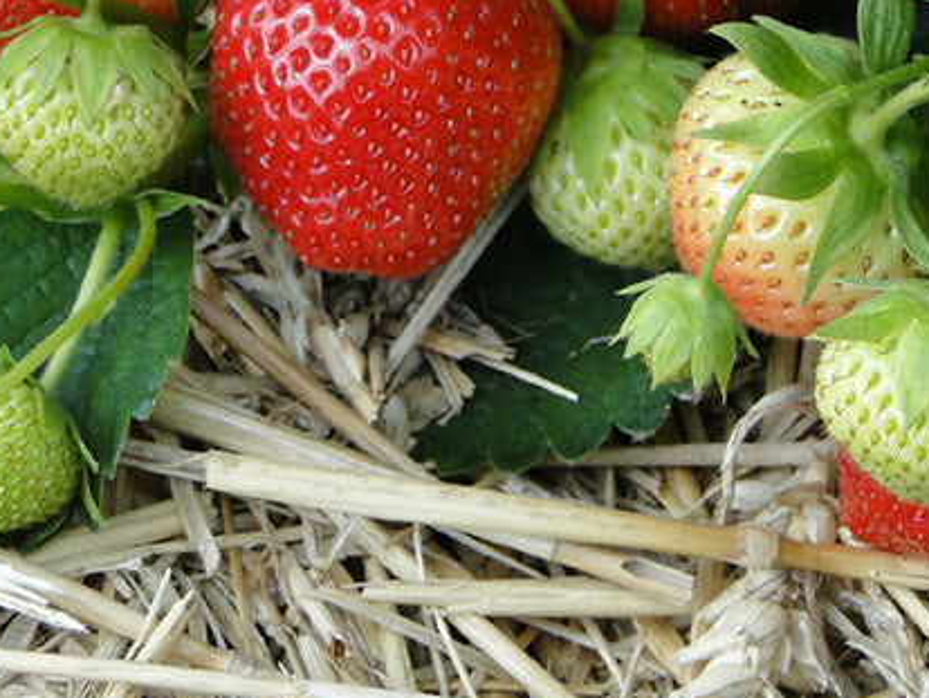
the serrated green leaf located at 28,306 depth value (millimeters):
350
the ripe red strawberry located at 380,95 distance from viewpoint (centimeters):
33
